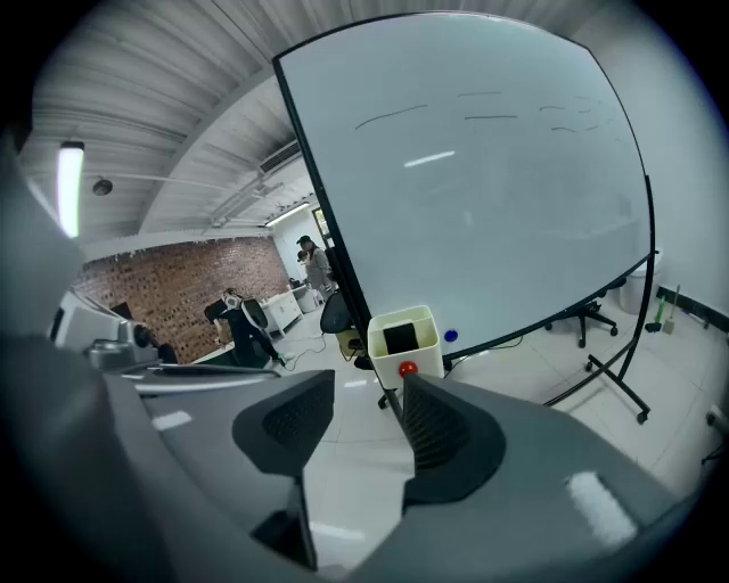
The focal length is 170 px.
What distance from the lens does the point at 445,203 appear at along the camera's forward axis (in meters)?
0.263

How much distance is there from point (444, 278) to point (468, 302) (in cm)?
7.0

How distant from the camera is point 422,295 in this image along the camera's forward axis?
316mm

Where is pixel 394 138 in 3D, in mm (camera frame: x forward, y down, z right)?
(242, -265, 50)

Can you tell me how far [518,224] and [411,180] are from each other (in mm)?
216

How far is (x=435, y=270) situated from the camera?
11.76 inches

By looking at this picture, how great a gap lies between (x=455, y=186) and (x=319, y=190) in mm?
244

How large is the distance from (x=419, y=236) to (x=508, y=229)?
0.171 meters

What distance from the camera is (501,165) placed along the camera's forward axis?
22.2cm

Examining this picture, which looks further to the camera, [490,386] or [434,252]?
[490,386]

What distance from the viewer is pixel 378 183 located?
10.73 inches

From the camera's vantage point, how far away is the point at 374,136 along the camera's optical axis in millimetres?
246

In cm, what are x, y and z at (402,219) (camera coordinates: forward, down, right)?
(28.4, -12.3, 6.3)

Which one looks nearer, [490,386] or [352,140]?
[352,140]

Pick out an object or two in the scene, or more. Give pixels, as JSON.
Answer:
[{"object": "box", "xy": [404, 343]}]

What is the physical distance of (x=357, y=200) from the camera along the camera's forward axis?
288mm

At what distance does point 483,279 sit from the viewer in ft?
0.940
